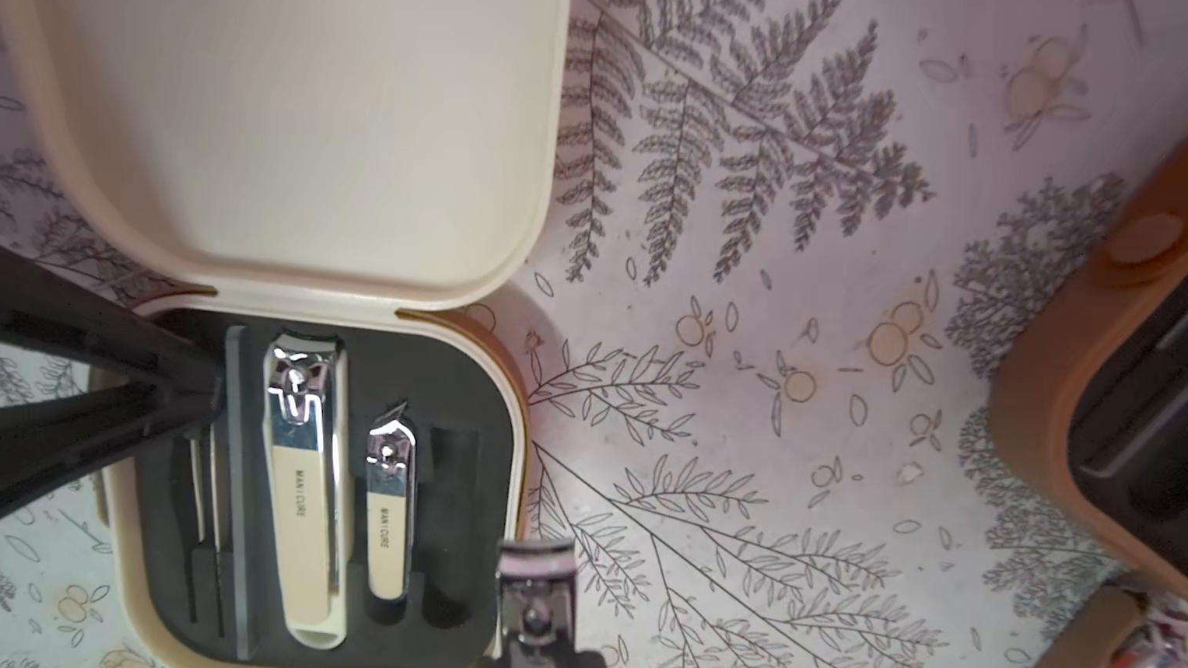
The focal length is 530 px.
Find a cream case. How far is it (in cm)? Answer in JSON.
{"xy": [292, 99], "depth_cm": 11.6}
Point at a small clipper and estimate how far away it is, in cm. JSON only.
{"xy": [390, 438], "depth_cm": 13.7}
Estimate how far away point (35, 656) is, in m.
0.174
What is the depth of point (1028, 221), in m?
0.132
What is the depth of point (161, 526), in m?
0.145
